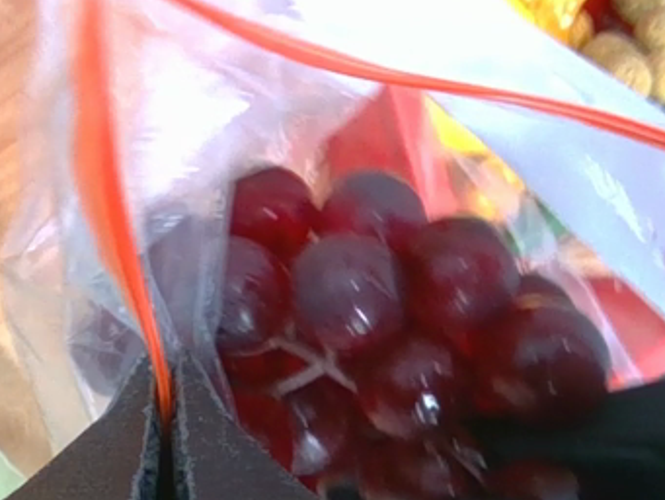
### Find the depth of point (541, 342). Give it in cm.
14.4 cm.

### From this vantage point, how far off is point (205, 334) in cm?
13.8 cm.

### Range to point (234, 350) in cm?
14.5 cm.

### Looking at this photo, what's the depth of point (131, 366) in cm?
13.0 cm.

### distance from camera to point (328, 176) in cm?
16.2 cm.

